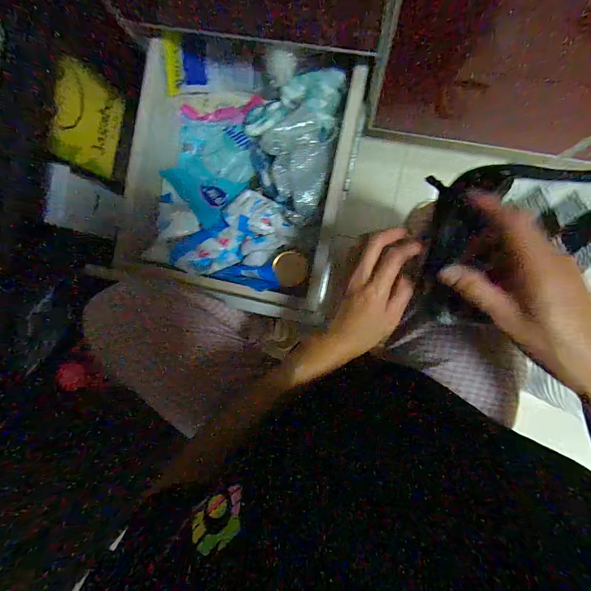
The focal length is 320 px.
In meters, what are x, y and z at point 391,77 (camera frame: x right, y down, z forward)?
(0.200, -0.456, 0.672)

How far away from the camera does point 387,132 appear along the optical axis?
73.3cm

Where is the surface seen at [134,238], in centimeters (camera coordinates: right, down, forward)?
(-28.3, -10.0, 56.5)

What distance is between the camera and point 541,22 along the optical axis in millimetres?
534

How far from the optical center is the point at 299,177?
1.875 ft

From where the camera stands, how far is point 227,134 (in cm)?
65.2

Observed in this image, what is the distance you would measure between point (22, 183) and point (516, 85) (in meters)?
0.869

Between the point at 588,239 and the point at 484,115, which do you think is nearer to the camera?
the point at 588,239

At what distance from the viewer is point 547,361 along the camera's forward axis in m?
0.234

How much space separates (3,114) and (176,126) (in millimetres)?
275

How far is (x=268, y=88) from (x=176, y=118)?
7.70 inches

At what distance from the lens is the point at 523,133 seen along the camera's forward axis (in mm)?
642

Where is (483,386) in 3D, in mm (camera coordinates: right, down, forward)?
(225, 109, 387)

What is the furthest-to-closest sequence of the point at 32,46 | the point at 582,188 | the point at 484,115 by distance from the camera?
1. the point at 484,115
2. the point at 32,46
3. the point at 582,188

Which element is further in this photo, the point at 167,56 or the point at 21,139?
the point at 167,56

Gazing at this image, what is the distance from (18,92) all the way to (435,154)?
77.5 cm

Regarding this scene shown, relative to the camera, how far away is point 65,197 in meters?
0.586

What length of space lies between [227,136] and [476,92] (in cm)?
51.0

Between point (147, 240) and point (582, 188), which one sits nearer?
point (582, 188)

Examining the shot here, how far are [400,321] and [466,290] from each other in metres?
0.098

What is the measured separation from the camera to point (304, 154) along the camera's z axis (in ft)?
1.888

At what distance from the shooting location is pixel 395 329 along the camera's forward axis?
1.139 ft

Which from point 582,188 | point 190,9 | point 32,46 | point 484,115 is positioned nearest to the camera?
point 582,188
